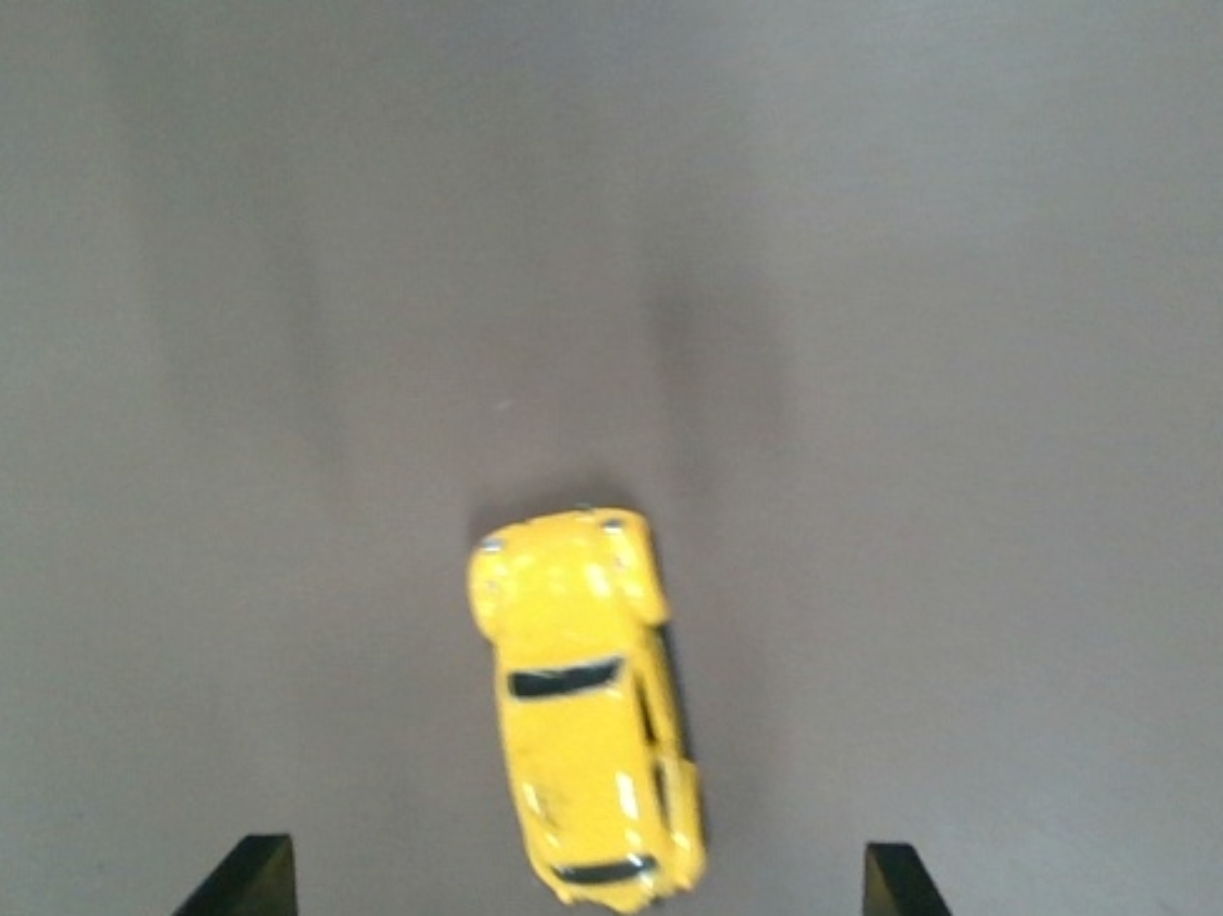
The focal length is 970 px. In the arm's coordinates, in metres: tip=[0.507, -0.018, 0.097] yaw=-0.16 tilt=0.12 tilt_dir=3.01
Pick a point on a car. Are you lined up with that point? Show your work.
Car: pixel (563, 586)
Spot straight below the gripper: (634, 733)
Gap right in the image ~ -0.018 m
Gap up in the image ~ 0.034 m
Image right, in the arm's axes = (cos(yaw), sin(yaw)) = (cos(-0.16), sin(-0.16)) = (0.987, -0.159)
Image up, in the arm's axes = (-sin(yaw), cos(yaw)) = (0.159, 0.987)
Move = gap right * image right + gap up * image up = -0.018 * (0.987, -0.159) + 0.034 * (0.159, 0.987) = (-0.012, 0.036) m
New position = tip + move = (0.507, -0.018) + (-0.012, 0.036) = (0.495, 0.018) m
Distance to move = sqrt((-0.012)**2 + 0.036**2) = 0.038 m
Lined up (within 0.02 m)? 0.038 >= 0.02, so no
